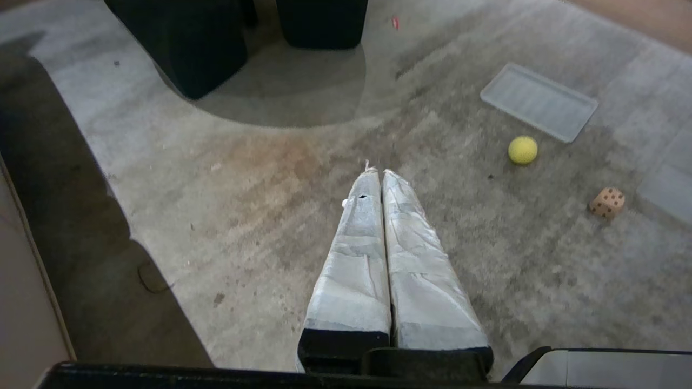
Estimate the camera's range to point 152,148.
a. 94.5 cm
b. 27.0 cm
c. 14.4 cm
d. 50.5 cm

a.

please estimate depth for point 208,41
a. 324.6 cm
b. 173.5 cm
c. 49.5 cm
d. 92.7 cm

d.

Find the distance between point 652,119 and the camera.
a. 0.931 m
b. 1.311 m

a.

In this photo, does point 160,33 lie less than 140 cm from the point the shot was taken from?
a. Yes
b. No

a.

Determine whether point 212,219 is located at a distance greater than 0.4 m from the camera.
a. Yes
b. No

a.

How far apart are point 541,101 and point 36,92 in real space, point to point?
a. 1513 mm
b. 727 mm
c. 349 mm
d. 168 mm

a.

